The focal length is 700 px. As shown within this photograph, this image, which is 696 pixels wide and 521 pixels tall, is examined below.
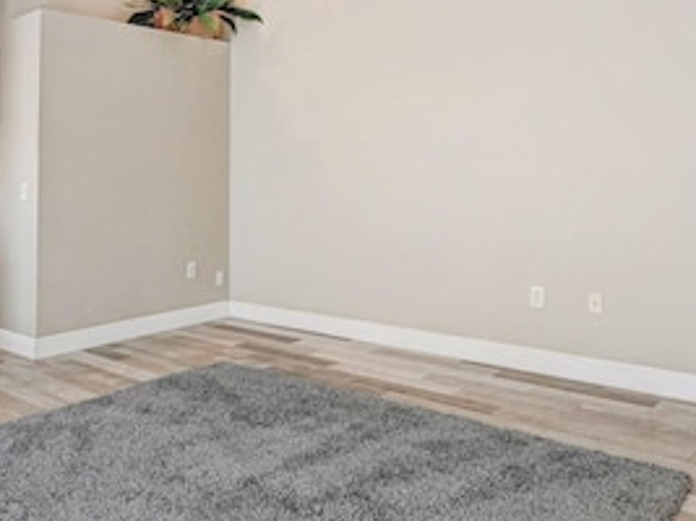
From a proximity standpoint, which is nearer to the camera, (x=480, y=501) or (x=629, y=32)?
(x=480, y=501)

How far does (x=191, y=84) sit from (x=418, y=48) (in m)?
1.91

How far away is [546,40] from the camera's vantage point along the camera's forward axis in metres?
4.58

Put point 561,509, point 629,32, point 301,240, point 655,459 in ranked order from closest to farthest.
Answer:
point 561,509
point 655,459
point 629,32
point 301,240

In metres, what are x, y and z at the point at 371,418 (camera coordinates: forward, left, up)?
(3.83, -0.08, -0.78)

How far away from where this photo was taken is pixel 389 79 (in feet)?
17.0

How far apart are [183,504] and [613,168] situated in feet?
10.4

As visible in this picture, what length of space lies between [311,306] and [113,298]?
1577 mm

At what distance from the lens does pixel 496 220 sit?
4899 mm

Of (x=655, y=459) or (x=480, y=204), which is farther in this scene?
(x=480, y=204)

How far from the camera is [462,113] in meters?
4.92

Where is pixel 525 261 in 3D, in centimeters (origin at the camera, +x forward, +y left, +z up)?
(484, -110, 3)

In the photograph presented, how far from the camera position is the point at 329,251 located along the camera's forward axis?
18.5 feet

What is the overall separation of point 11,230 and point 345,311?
2597 mm

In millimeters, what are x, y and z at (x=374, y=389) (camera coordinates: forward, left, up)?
(4405, -114, -732)

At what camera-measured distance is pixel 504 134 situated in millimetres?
4791

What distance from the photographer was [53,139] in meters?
4.66

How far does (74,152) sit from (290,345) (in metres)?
2.14

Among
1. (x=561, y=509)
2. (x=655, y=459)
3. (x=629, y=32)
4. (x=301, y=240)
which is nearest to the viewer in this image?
(x=561, y=509)

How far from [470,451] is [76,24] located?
3777mm

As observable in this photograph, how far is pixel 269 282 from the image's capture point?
599 centimetres

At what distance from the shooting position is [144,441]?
3345mm
